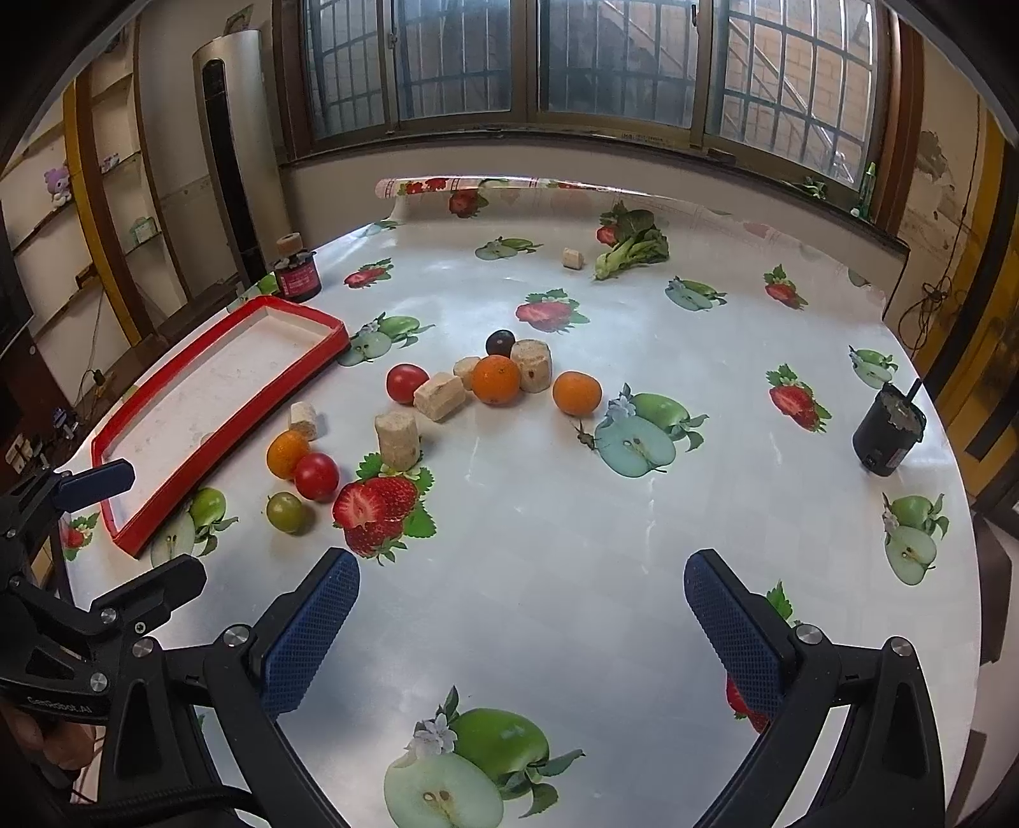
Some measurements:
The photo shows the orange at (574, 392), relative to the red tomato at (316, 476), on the right.
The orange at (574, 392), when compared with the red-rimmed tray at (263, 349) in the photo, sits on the right.
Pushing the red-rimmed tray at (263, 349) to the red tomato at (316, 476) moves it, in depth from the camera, closer
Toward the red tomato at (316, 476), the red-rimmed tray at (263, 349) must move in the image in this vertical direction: down.
